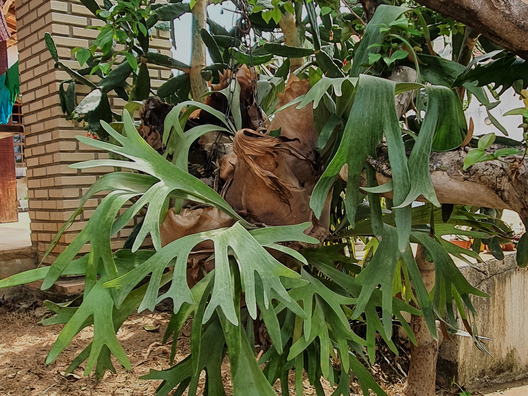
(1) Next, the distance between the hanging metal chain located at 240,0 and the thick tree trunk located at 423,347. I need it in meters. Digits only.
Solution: 1.31
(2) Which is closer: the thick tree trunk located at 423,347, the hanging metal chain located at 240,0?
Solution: hanging metal chain
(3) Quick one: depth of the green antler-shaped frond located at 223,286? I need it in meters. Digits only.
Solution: 1.45
